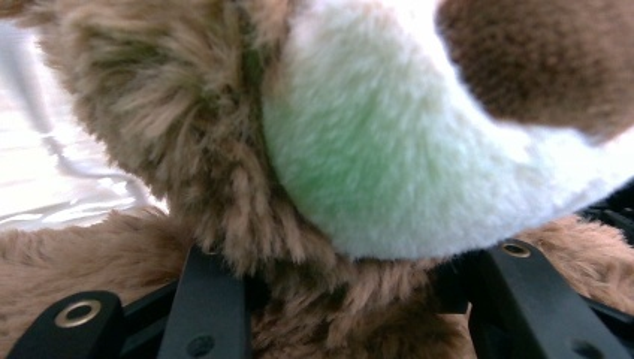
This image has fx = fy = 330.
Looking through the camera, the spot at <93, 222> is about 0.247 m away.
Between the spot at <93, 222> and the spot at <51, 225>, the distance is 0.026 m.
The actual distance between the spot at <35, 99> and the spot at <81, 135> is close to 0.057 m.
